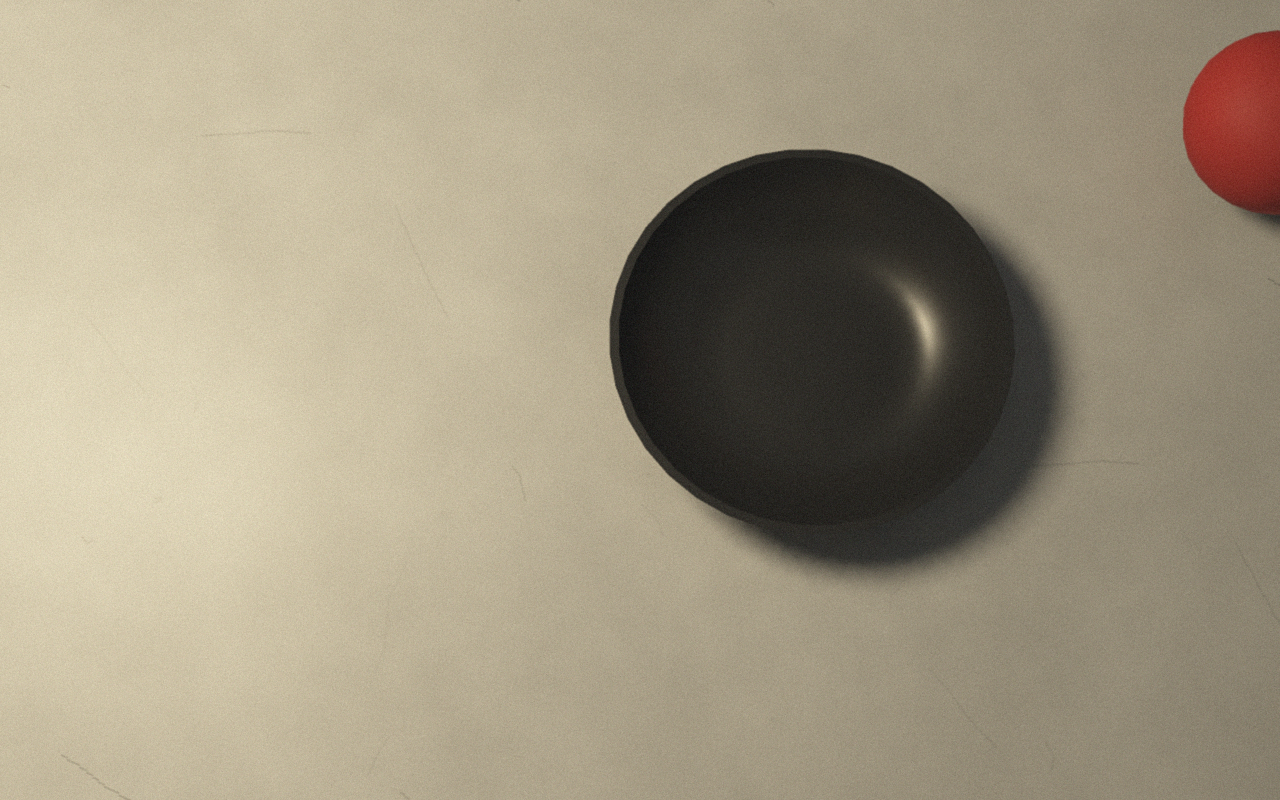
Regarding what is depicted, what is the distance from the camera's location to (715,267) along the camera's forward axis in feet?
2.29

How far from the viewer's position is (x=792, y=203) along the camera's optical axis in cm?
69.8

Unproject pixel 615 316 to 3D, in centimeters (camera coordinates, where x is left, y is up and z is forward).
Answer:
(0.8, 2.7, 67.3)

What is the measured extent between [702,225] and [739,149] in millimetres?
40

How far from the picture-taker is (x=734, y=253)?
0.70m

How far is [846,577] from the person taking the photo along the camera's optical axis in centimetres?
67.6

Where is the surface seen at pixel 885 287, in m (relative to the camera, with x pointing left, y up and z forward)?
(-0.082, 0.037, 0.699)

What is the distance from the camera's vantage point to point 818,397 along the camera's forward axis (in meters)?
0.69

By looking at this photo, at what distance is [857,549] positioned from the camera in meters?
0.68

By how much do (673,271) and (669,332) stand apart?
20 millimetres

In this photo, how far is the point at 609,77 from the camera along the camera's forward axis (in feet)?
2.38

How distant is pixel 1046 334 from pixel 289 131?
0.27 meters

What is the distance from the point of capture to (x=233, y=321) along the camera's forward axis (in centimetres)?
70.0

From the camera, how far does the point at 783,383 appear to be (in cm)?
69.0

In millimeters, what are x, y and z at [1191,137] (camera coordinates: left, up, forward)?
(-180, 86, 687)

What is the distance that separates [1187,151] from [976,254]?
8.1 cm

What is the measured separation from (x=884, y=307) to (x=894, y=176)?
44 millimetres

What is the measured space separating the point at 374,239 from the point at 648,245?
3.78 inches
